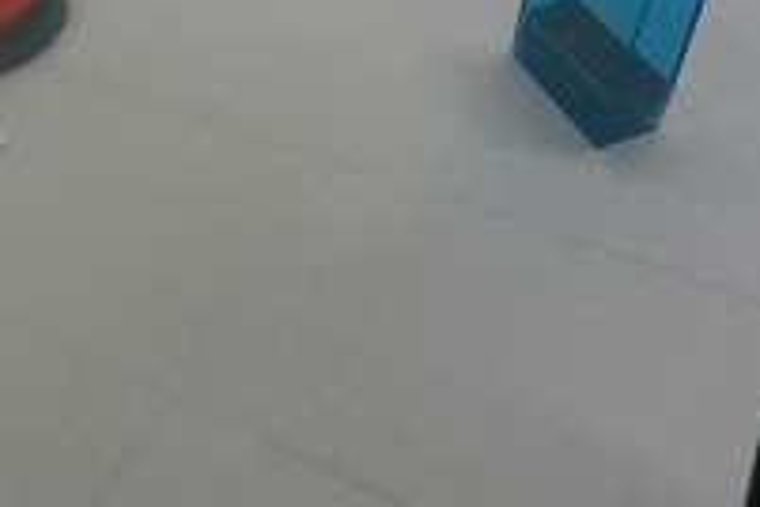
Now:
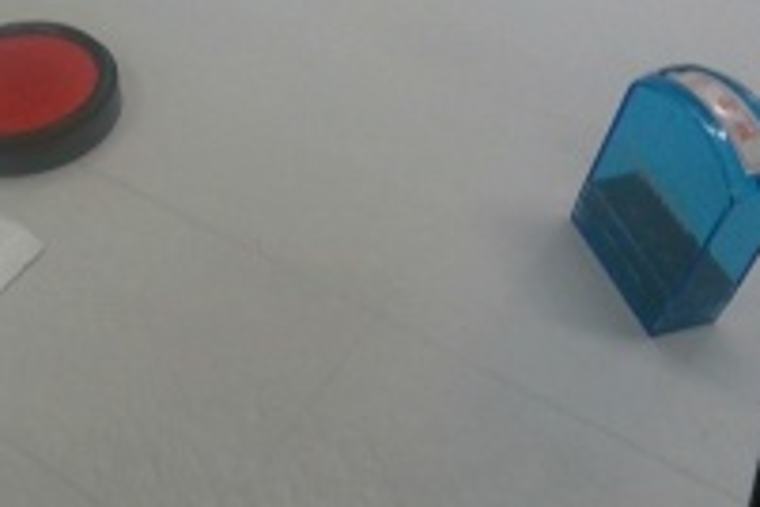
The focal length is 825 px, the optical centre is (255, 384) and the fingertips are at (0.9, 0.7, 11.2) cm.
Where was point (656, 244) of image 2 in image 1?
[593, 59]
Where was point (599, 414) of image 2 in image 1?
[552, 221]
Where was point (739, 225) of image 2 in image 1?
[662, 11]
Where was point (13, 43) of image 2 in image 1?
out of view
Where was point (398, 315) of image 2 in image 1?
[354, 158]
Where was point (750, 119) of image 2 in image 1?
out of view
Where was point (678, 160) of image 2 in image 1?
out of view
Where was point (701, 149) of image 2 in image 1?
out of view
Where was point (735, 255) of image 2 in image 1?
[664, 48]
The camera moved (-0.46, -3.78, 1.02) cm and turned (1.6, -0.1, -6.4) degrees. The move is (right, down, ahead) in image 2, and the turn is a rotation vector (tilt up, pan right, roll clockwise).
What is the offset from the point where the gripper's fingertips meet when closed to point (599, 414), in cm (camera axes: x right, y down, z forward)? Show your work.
Same point in image 1: (552, 221)
Lens distortion: small
Corrected for the turn = (552, 221) rotated by (-1.6, 0.1, 6.4) degrees = (567, 279)
Shift in y = 279 - 414 = -135 px
Pixels from centre = 279 - 384 = -105 px
Depth = (focal length * move down - pixels from centre * move ahead) / shift = (825 * (-3.78) - (-105) * 1.02) / (-135) = (-3118.5 - (-107.1)) / (-135) = -3011.4 / (-135) = 22.3 cm
Right of the camera = (x - centre x) * depth / focal length = (599 - 255) * 22.3 / 825 = 9.3 cm
Down from the camera = (y - centre y) * depth / focal length = (414 - 384) * 22.3 / 825 = 0.8 cm
From the fingertips = (right, down, depth) - fingertips = (9.3, 0.8, 22.3) - (0.9, 0.7, 11.2) = (8.4, 0.1, 11.1) cm
Between the fingers? no
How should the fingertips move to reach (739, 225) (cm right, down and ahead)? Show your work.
Same point in image 1: (662, 11)
Lens distortion: small
Corrected for the turn = (662, 11) rotated by (-1.6, 0.1, 6.4) degrees = (697, 85)
Shift in y = 85 - 225 = -140 px
Pixels from centre = 85 - 384 = -299 px
Depth = (focal length * move down - pixels from centre * move ahead) / shift = (825 * (-3.78) - (-299) * 1.02) / (-140) = (-3118.5 - (-304.98)) / (-140) = -2813.52 / (-140) = 20.1 cm
Right of the camera = (x - centre x) * depth / focal length = (739 - 255) * 20.1 / 825 = 11.8 cm
Down from the camera = (y - centre y) * depth / focal length = (225 - 384) * 20.1 / 825 = -3.9 cm
From the fingertips = (right, down, depth) - fingertips = (11.8, -3.9, 20.1) - (0.9, 0.7, 11.2) = (10.9, -4.6, 8.9) cm
Between the fingers? no
